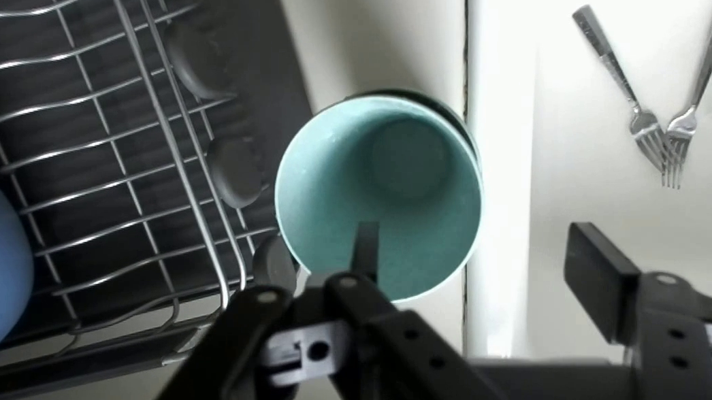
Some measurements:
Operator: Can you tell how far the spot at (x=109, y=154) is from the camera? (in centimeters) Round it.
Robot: 37 centimeters.
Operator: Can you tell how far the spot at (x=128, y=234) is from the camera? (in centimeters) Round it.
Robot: 38 centimeters.
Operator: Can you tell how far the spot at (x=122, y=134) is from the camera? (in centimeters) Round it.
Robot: 36 centimeters.
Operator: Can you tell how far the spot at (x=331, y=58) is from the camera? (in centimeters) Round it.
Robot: 36 centimeters.
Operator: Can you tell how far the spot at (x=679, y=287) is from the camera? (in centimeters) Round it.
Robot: 12 centimeters.
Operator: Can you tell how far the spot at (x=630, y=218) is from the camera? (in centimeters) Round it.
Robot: 52 centimeters.
